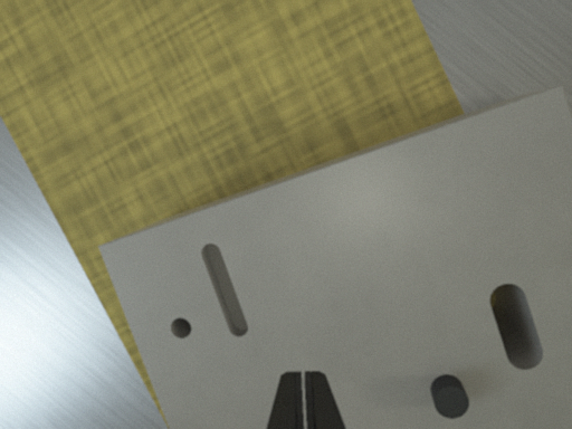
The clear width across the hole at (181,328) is 0.010 m.
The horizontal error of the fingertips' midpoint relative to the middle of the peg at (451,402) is 0.068 m.
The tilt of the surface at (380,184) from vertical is 90 degrees.
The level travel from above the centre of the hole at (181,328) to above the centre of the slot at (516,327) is 0.144 m.
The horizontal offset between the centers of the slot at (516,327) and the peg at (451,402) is 0.040 m.
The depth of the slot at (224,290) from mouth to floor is 0.009 m.
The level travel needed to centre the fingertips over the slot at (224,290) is 0.043 m.
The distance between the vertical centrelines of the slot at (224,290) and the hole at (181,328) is 0.027 m.
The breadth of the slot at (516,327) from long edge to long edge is 0.014 m.
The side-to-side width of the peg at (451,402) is 0.014 m.
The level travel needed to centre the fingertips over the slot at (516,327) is 0.081 m.
